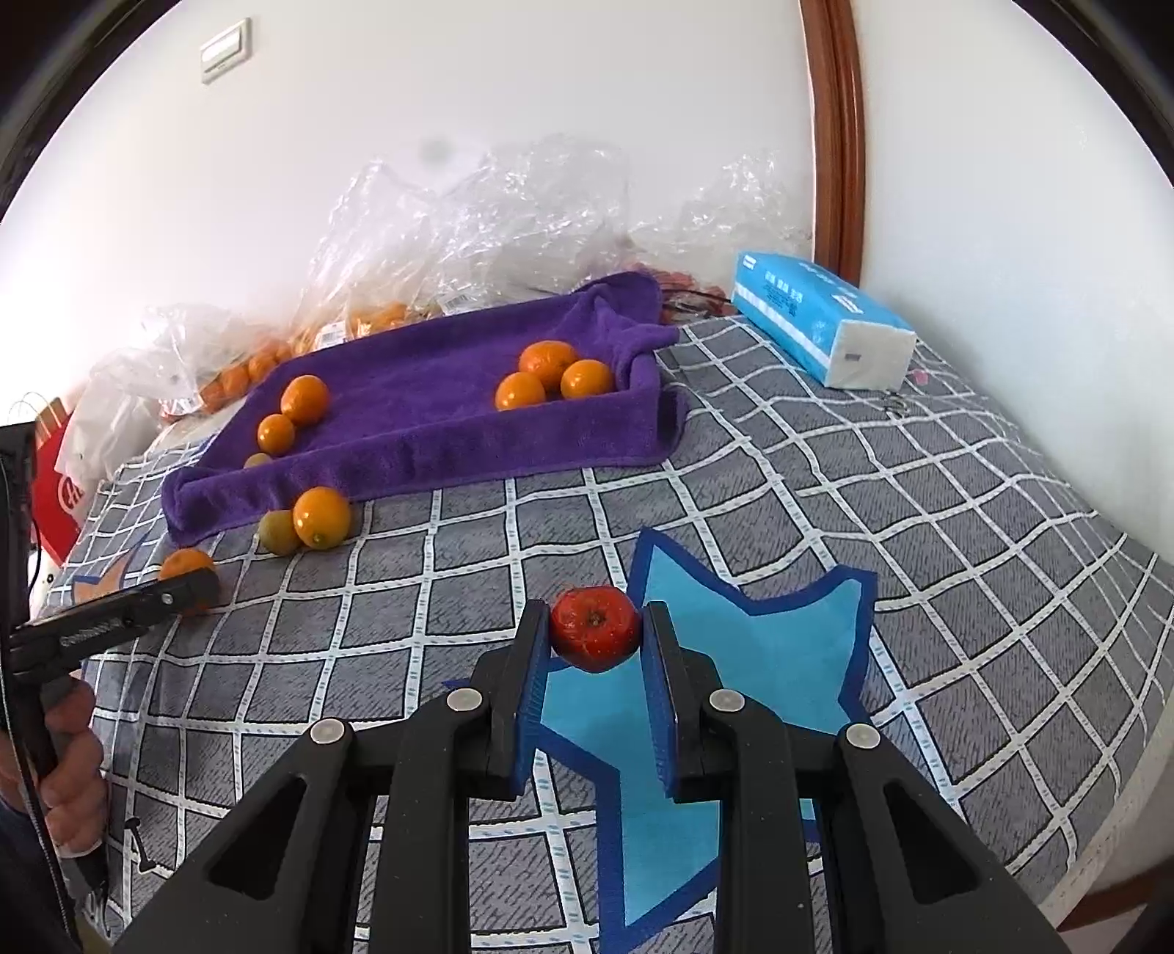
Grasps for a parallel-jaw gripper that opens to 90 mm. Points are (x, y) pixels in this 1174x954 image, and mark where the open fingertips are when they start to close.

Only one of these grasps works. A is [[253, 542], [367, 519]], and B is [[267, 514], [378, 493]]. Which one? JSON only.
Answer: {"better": "A", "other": "slips"}

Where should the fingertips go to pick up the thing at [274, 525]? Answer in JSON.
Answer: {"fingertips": [[249, 556], [371, 503]]}

